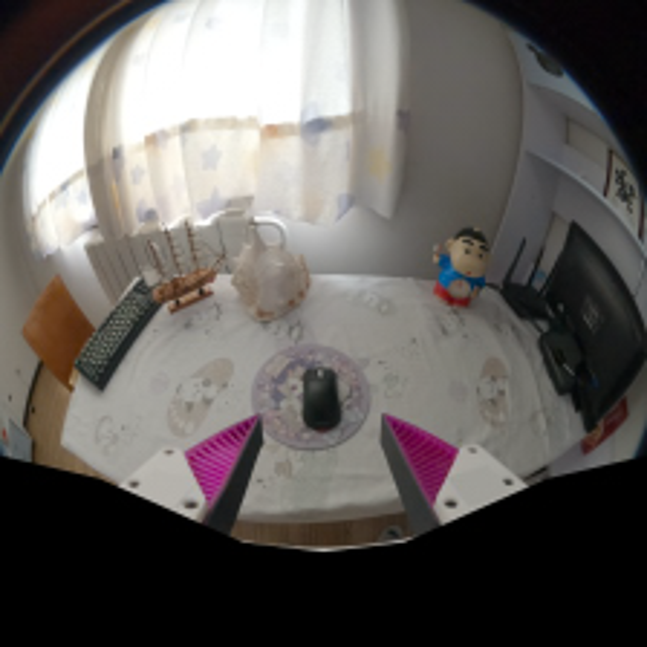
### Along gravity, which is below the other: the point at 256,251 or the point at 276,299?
point at 276,299

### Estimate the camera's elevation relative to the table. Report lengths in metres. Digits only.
0.431

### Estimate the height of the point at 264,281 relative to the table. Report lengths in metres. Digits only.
0.089

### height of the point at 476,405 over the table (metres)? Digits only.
0.000

